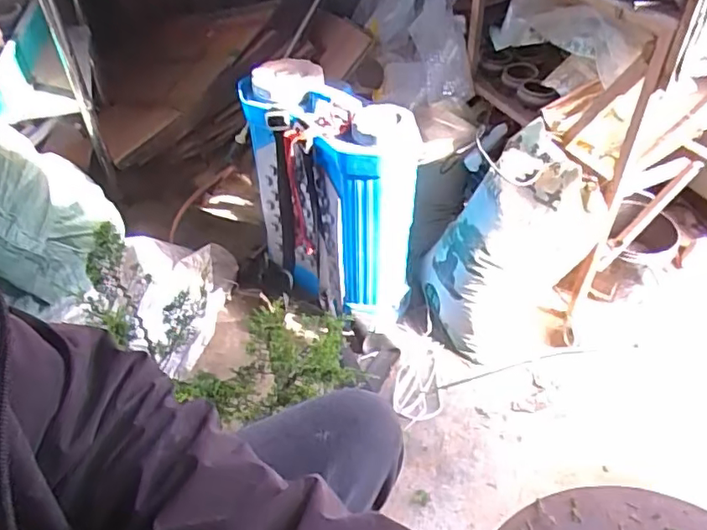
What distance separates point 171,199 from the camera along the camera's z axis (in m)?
1.490

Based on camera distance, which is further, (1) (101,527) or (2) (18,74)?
(2) (18,74)

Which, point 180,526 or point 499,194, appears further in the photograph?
point 499,194

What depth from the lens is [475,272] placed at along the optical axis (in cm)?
111.6

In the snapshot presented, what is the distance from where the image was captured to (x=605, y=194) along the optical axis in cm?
107.0

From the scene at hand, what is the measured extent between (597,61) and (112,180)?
113.6 cm

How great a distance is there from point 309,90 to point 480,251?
0.434 meters

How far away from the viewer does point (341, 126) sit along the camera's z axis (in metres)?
0.985

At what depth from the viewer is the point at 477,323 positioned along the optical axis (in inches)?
44.87

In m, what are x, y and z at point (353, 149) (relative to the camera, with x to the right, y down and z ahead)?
(0.000, -0.185, 0.935)

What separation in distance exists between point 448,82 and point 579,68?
0.273 m

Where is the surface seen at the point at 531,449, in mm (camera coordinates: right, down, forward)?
(318, 331, 1043)

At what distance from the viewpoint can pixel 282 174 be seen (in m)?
1.071

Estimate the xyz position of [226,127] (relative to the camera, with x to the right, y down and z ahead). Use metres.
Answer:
(-0.312, -0.338, 1.438)

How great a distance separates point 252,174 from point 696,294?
1.067 m

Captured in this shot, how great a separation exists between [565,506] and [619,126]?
2.913ft

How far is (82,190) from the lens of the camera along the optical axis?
124.2 centimetres

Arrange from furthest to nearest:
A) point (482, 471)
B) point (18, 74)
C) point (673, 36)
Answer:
1. point (18, 74)
2. point (482, 471)
3. point (673, 36)

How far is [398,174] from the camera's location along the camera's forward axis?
105.4 centimetres

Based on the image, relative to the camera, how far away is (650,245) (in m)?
1.267

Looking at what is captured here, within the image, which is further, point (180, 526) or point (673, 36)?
point (673, 36)

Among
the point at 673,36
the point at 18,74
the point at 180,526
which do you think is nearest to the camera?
the point at 180,526

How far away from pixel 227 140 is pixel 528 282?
2.591 feet
